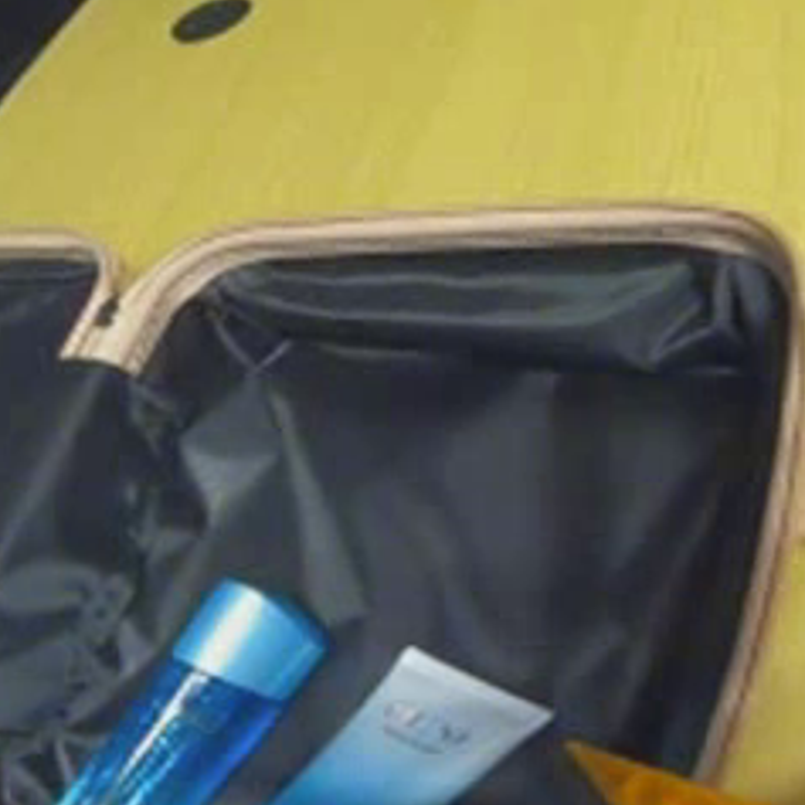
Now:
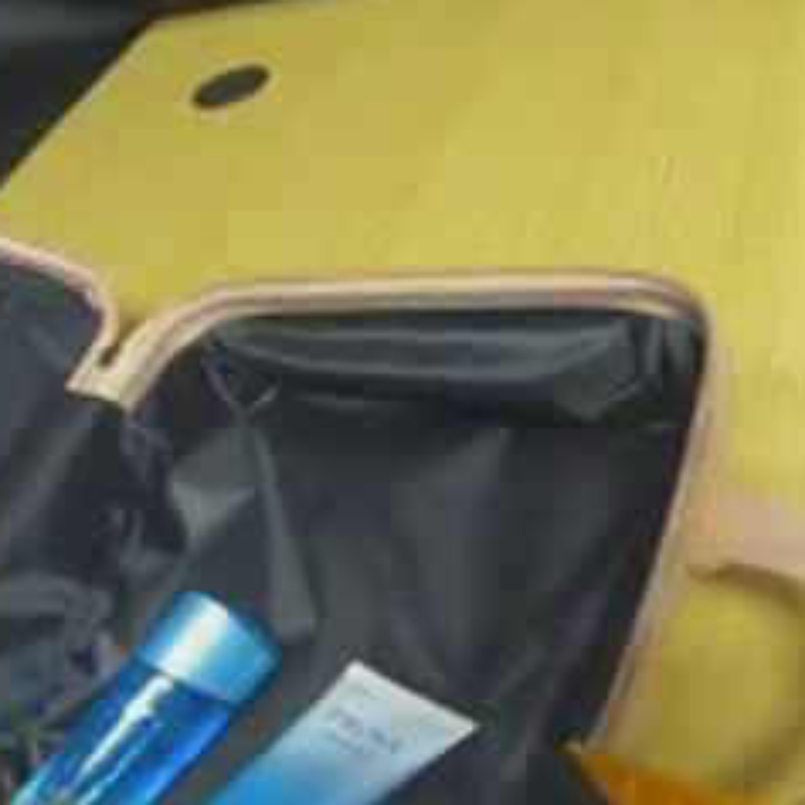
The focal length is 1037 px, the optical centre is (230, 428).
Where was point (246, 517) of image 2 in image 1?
[270, 487]
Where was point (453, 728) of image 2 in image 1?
[526, 718]
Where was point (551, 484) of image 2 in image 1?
[609, 440]
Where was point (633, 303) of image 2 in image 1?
[693, 239]
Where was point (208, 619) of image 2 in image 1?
[245, 608]
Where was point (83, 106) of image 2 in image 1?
[54, 48]
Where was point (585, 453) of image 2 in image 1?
[644, 404]
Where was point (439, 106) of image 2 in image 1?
[443, 30]
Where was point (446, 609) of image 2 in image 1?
[507, 585]
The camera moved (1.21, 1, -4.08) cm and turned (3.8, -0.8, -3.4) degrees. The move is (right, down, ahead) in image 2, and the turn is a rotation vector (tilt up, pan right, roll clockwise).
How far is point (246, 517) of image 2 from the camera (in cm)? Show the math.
Same point in image 1: (270, 487)
Lens distortion: too large to triangulate
Depth by eye: about 39.0 cm
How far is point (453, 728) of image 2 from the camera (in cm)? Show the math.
Same point in image 1: (526, 718)
Lens distortion: too large to triangulate
Depth by eye: about 30.1 cm
